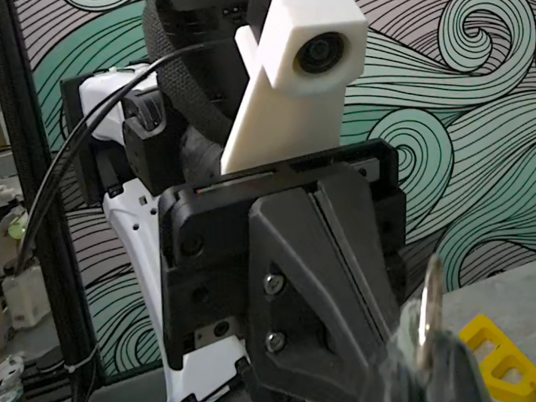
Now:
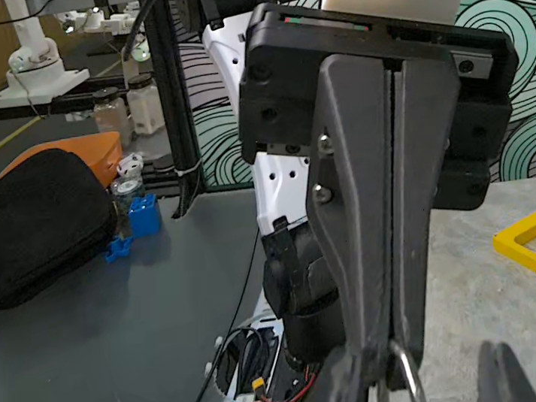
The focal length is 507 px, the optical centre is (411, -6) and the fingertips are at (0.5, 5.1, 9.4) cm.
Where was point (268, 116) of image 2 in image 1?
[198, 295]
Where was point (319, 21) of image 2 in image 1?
[228, 182]
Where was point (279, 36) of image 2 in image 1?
[201, 203]
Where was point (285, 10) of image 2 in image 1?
[196, 185]
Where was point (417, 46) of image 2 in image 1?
[320, 170]
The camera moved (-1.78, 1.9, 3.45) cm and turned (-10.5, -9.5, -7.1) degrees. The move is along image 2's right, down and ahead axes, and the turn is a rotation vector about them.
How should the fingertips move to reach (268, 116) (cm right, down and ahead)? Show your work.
Same point in image 1: (198, 295)
Lens distortion: small, but non-square pixels can throw off triangulation
Depth by eye ≈ 18.8 cm
Right of the camera ≈ -5.4 cm
Down from the camera ≈ 4.2 cm
From the fingertips = (right, down, depth) − fingertips = (-5.4, 4.2, 18.8) − (0.5, 5.1, 9.4) = (-5.9, -0.9, 9.4) cm
Would closing now pinch that exact spot? no
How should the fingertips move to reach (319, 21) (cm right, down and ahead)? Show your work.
Same point in image 1: (228, 182)
Lens distortion: small, but non-square pixels can throw off triangulation
Depth by eye ≈ 17.5 cm
Right of the camera = (x − centre x) × depth ÷ focal length = (319 − 411) × 17.5 ÷ 507 = -3.2 cm
Down from the camera = (y − centre y) × depth ÷ focal length = (21 − (-6)) × 17.5 ÷ 507 = 0.9 cm
From the fingertips = (right, down, depth) − fingertips = (-3.2, 0.9, 17.5) − (0.5, 5.1, 9.4) = (-3.7, -4.2, 8.1) cm
Would closing now pinch that exact spot? no
